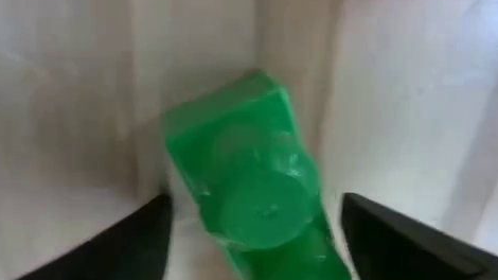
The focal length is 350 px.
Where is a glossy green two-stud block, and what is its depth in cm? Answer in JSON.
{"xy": [254, 210], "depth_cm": 6.5}
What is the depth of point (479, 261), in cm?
6.4
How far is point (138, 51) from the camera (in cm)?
8.5
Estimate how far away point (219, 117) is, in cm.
7.5
